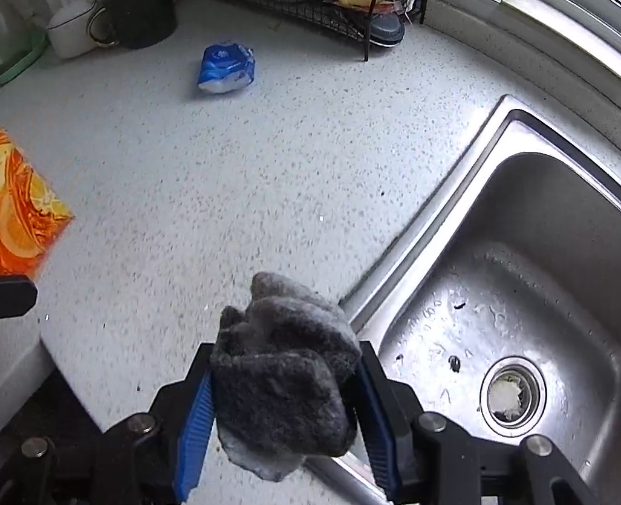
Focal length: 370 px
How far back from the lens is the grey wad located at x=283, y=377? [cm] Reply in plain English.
8.9cm.

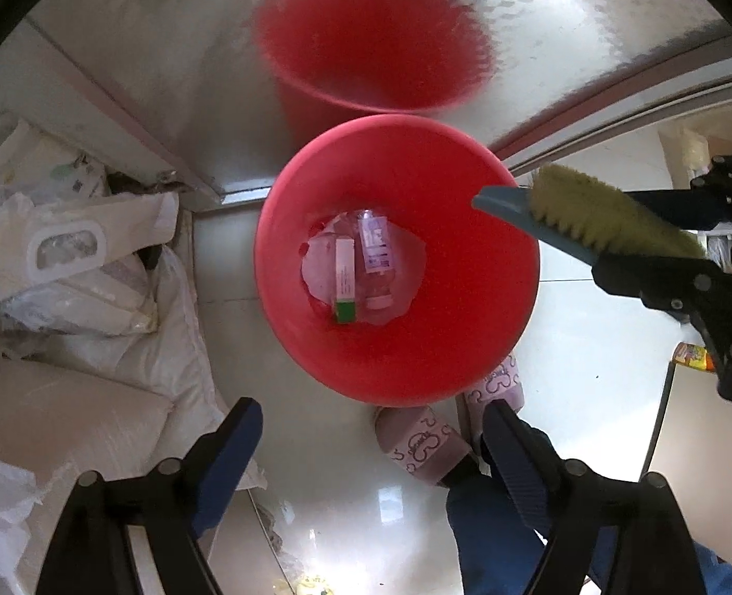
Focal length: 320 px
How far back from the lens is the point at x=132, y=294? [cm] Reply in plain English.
25.0cm.

